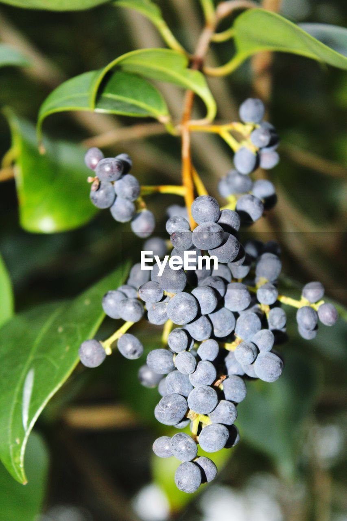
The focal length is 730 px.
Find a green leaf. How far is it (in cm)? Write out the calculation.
Location: (108, 97)
Edge pixels: (46, 98), (161, 96)
Apparent span = sqrt((161 - 46)^2 + (98 - 96)^2) = 115 px
True span ≈ 2.7 cm
Distance from the camera = focal length * true span / apparent span = 730 * 2.7 / 115 = 17.1 cm
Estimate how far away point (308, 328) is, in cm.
14.8
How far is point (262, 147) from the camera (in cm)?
16.5
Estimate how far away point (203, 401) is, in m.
0.13
